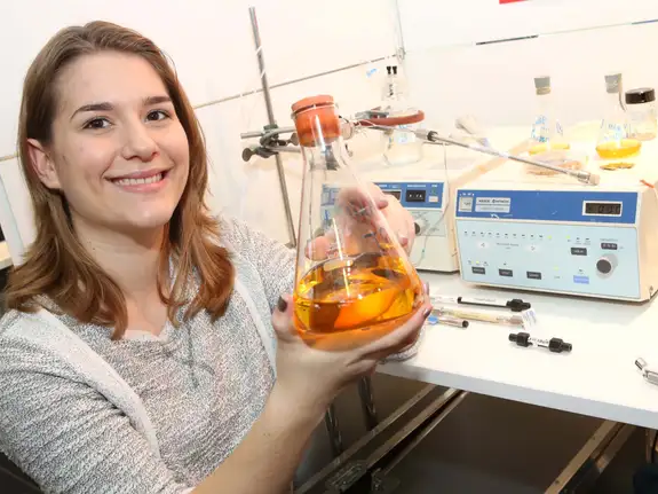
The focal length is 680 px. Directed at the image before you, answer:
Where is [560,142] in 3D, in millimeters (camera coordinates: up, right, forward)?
(228, 506, 1480)

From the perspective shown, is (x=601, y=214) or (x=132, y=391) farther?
(x=601, y=214)

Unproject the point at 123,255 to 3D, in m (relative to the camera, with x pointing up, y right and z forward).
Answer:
(-0.01, -0.32, 1.07)

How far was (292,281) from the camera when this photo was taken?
47.8 inches

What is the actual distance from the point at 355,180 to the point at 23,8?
0.76 meters

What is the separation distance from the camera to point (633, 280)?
1.16m

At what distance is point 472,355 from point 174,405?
491 mm

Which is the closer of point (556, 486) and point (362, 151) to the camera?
point (556, 486)

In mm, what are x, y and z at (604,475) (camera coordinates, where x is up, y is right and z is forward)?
(-508, 615, 1505)

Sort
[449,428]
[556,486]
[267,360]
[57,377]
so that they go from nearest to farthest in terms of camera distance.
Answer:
1. [57,377]
2. [267,360]
3. [556,486]
4. [449,428]

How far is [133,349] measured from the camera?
1013mm

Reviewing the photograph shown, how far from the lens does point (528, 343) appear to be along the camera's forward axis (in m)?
1.15

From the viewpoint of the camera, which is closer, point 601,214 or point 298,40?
point 601,214

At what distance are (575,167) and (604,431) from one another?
62 centimetres

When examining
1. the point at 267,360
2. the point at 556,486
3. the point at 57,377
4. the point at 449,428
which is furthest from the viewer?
the point at 449,428

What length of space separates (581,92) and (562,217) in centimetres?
75

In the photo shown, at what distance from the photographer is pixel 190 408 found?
3.39ft

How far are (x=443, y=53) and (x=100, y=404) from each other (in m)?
1.50

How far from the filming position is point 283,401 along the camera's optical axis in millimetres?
865

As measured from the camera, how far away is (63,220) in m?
1.05

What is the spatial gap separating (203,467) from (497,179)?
0.76 meters

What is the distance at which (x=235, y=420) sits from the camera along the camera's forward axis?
3.54 ft

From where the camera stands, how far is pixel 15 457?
3.00 feet
